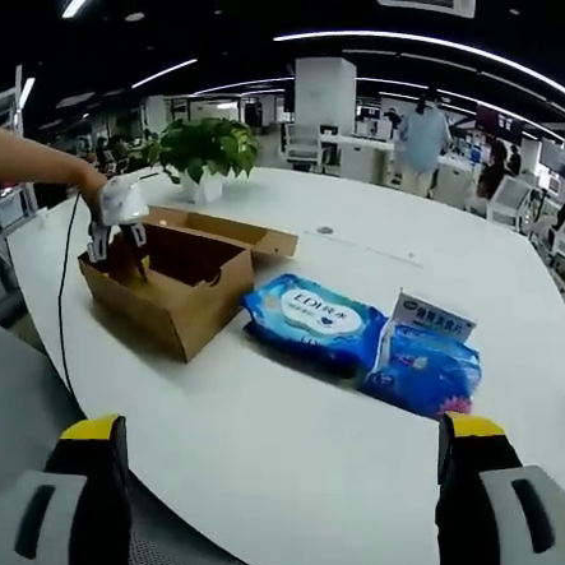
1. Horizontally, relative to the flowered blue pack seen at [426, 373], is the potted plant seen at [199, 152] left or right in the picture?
left
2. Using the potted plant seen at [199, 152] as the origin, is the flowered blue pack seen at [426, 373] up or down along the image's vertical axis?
down
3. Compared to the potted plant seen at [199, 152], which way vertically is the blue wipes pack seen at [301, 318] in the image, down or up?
down
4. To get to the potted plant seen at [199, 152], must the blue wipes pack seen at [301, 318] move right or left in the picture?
left
